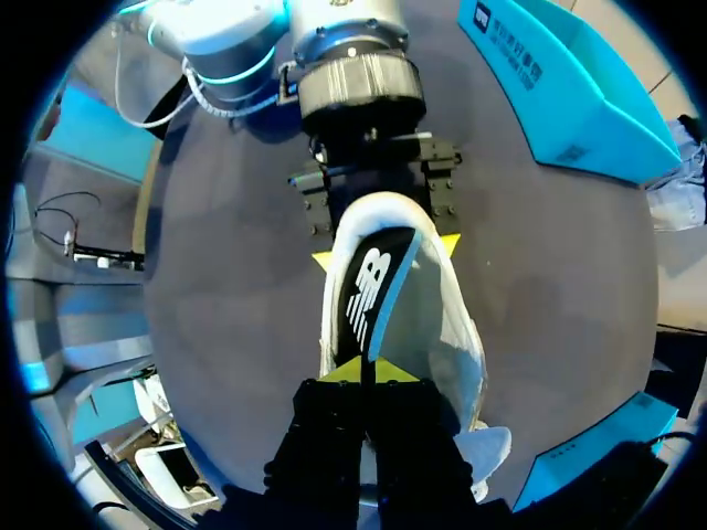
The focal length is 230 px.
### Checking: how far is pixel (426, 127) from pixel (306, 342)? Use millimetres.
278

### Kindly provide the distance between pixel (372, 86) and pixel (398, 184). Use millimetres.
156

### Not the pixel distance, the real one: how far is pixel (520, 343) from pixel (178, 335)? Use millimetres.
465

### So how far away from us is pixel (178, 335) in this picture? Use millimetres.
261

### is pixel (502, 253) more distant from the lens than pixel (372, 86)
yes

